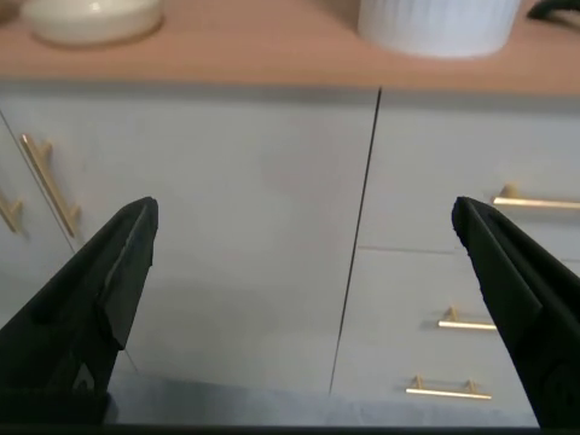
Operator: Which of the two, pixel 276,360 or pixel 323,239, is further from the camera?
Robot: pixel 276,360
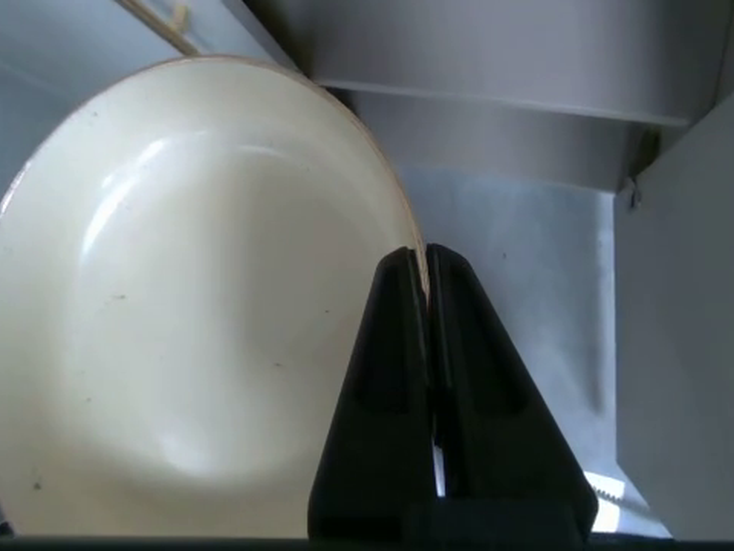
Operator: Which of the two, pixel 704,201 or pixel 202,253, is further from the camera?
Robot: pixel 704,201
